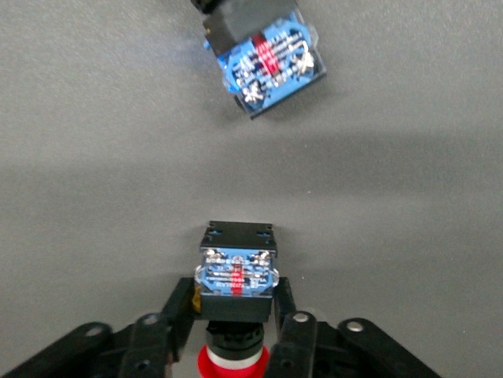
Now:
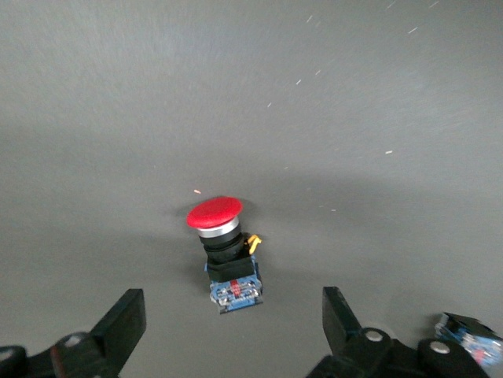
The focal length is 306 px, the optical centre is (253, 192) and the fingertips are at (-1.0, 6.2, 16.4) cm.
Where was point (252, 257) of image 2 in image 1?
out of view
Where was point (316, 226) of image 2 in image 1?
out of view
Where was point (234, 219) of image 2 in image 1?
out of view
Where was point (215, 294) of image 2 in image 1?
[232, 76]
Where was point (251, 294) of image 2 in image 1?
[301, 58]
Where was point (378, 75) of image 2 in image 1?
out of view
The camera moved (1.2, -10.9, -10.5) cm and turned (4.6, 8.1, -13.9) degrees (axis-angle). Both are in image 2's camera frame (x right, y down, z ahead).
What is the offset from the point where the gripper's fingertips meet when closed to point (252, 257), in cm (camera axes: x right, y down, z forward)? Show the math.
Match in image 1: out of view, so can't triangulate
Depth by eye ≈ 22.1 cm
Right of the camera = (x − centre x) × depth ÷ focal length = (252 − 253) × 22.1 ÷ 306 = -0.1 cm
Down from the camera = (y − centre y) × depth ÷ focal length = (257 − 192) × 22.1 ÷ 306 = 4.7 cm
From the fingertips = (right, down, depth) − fingertips = (-0.1, 4.7, 22.1) − (-1.0, 6.2, 16.4) = (0.9, -1.5, 5.7) cm
Between the fingers? no
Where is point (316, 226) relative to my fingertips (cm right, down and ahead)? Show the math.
Match in image 1: out of view, so can't triangulate
Depth by eye ≈ 23.9 cm
Right of the camera = (x − centre x) × depth ÷ focal length = (316 − 253) × 23.9 ÷ 306 = 4.9 cm
Down from the camera = (y − centre y) × depth ÷ focal length = (226 − 192) × 23.9 ÷ 306 = 2.7 cm
From the fingertips = (right, down, depth) − fingertips = (4.9, 2.7, 23.9) − (-1.0, 6.2, 16.4) = (5.9, -3.5, 7.5) cm
Between the fingers? no
